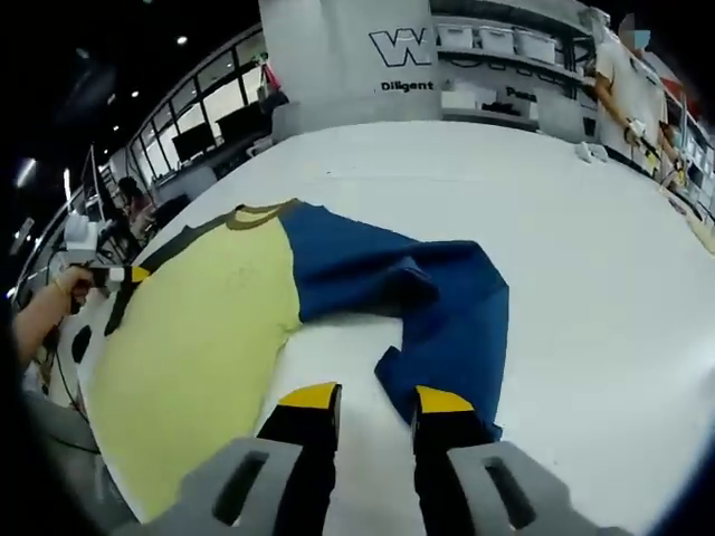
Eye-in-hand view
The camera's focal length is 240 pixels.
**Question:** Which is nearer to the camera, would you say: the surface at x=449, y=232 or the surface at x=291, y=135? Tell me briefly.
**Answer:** That's the surface at x=449, y=232.

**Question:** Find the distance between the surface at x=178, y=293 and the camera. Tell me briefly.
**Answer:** Somewhere near 22.6 cm.

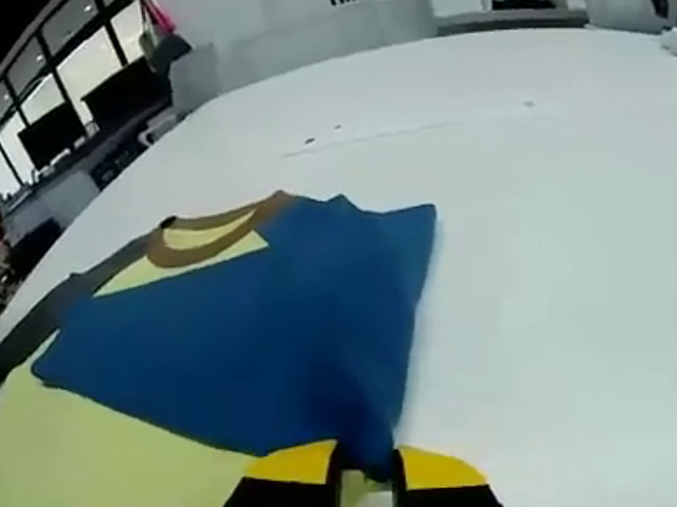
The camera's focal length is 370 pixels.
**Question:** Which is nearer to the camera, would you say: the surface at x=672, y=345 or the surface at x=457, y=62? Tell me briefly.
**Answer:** That's the surface at x=672, y=345.

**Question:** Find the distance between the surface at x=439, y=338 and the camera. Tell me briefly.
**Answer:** Somewhere near 14.8 cm.

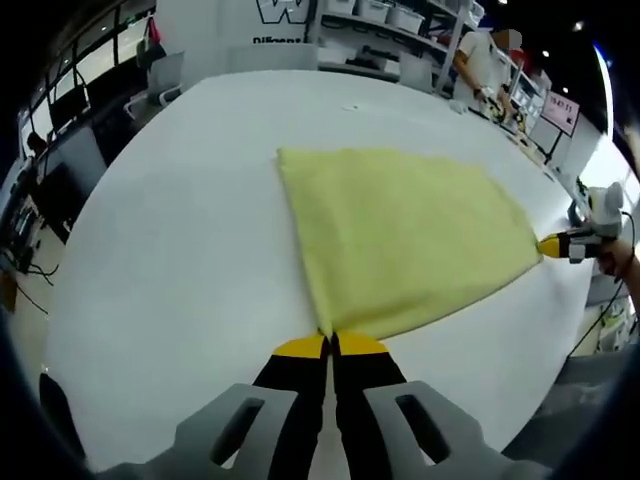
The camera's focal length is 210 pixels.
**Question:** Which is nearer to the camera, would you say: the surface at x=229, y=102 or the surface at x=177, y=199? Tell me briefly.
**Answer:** That's the surface at x=177, y=199.

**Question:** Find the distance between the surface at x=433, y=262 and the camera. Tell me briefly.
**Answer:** Somewhere near 15.5 cm.

